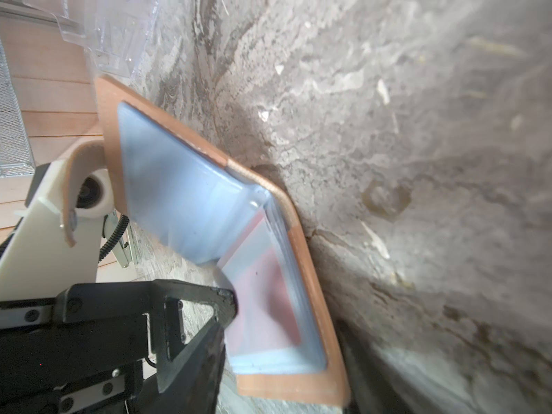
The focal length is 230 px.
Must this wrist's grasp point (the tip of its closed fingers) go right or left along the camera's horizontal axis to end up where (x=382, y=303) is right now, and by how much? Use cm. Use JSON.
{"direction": "right", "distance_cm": 3.6}

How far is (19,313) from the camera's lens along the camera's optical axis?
0.404 ft

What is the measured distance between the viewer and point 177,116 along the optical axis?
181 mm

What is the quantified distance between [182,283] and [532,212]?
0.165m

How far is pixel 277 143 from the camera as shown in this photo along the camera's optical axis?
0.333 ft

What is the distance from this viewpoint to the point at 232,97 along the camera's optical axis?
0.120 meters

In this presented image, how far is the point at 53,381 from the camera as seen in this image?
119 millimetres

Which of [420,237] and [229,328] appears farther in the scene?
[229,328]

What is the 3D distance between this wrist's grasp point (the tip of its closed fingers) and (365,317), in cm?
3.6

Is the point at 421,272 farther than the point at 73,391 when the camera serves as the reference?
No

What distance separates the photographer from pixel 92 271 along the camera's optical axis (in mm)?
157

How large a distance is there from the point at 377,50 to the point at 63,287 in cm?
19.9

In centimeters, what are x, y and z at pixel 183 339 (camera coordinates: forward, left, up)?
(16.5, 6.6, -8.7)

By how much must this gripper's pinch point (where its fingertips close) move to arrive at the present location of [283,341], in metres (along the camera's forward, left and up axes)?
(0.007, -0.003, -0.006)

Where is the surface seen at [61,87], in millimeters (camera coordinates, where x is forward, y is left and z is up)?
(577, 533, 280)

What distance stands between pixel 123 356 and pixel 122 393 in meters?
0.022

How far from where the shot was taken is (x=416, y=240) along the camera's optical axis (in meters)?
0.066

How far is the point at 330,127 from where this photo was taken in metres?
0.080

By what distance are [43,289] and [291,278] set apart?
0.150 m

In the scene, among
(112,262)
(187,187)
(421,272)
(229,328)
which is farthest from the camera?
(112,262)

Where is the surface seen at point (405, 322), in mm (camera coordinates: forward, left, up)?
(74, -41, -35)

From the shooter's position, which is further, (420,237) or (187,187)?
(187,187)

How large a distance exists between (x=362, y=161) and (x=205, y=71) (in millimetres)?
111

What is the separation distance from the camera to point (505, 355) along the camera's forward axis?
0.056 meters

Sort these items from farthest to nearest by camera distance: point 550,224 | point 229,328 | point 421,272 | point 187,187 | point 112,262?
1. point 112,262
2. point 229,328
3. point 187,187
4. point 421,272
5. point 550,224

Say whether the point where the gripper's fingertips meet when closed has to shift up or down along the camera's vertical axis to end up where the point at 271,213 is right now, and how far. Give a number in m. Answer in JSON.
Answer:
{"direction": "up", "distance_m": 0.046}

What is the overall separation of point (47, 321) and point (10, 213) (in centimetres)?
61.8
